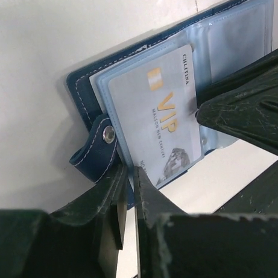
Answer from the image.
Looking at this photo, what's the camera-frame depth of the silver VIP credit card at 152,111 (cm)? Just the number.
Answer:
13.7
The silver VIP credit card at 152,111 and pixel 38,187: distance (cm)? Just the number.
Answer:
7.6
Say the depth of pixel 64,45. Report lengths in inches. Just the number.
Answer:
4.3
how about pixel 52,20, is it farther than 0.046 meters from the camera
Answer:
yep
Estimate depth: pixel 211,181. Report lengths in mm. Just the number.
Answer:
219
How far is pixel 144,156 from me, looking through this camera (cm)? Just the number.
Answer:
14.7
